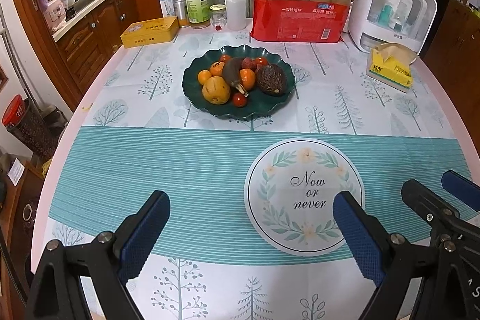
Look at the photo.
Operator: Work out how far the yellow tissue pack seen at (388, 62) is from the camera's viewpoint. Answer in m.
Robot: 0.449 m.
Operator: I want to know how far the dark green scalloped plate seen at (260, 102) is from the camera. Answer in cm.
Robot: 41.6 cm.
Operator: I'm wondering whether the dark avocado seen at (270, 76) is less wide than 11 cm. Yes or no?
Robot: Yes.
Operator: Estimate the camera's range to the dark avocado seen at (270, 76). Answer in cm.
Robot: 39.0 cm.
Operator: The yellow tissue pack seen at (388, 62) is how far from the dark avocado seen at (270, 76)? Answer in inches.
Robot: 13.6 in.
